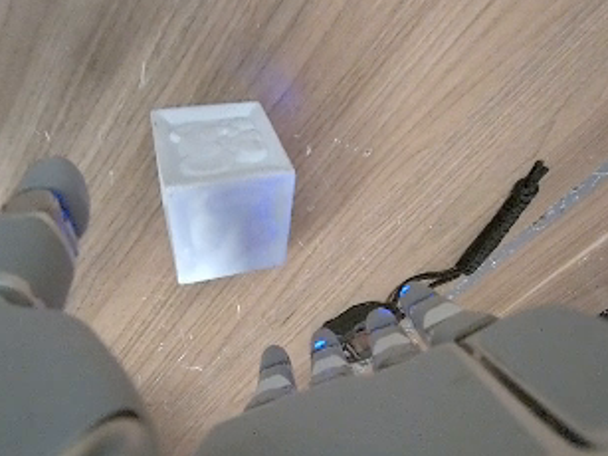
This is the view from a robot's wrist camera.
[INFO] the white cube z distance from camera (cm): 17.3
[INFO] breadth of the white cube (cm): 5.0
